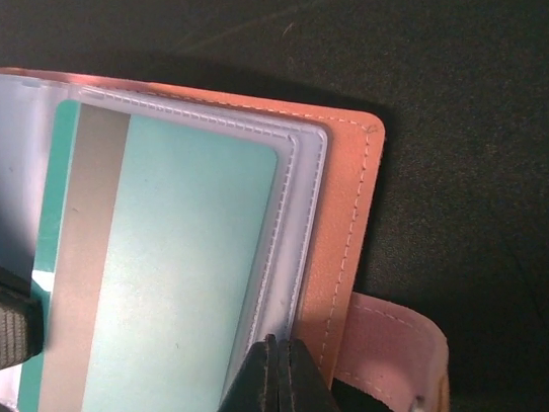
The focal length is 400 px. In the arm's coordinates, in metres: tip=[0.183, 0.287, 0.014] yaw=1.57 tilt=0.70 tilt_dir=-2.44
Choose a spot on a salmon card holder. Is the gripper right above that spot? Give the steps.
Salmon card holder: at (346, 224)
Spot straight below the gripper: (277, 362)
Gap right in the picture ≈ 0.016 m
Gap up in the picture ≈ 0.033 m
Picture right, in the arm's axes = (cos(yaw), sin(yaw)) = (cos(1.57), sin(1.57)) = (0.001, 1.000)
Picture up, in the arm's axes = (-sin(yaw), cos(yaw)) = (-1.000, 0.001)
Move = gap right × picture right + gap up × picture up = 0.016 × (0.001, 1.000) + 0.033 × (-1.000, 0.001) = (-0.033, 0.016) m
Goal = tip + move = (0.183, 0.287) + (-0.033, 0.016) = (0.150, 0.303) m
Length of the move = √((-0.033)² + 0.016²) = 0.037 m
Lined up (within 0.02 m)? 0.037 ≥ 0.02, so no
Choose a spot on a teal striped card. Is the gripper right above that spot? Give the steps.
Teal striped card: at (164, 284)
Spot straight below the gripper: (277, 362)
Gap right in the picture ≈ -0.028 m
Gap up in the picture ≈ 0.018 m
Picture right, in the arm's axes = (cos(yaw), sin(yaw)) = (cos(1.57), sin(1.57)) = (0.001, 1.000)
Picture up, in the arm's axes = (-sin(yaw), cos(yaw)) = (-1.000, 0.001)
Move = gap right × picture right + gap up × picture up = -0.028 × (0.001, 1.000) + 0.018 × (-1.000, 0.001) = (-0.018, -0.028) m
Goal = tip + move = (0.183, 0.287) + (-0.018, -0.028) = (0.165, 0.259) m
Length of the move = √((-0.018)² + (-0.028)²) = 0.033 m
Lined up (within 0.02 m)? 0.033 ≥ 0.02, so no
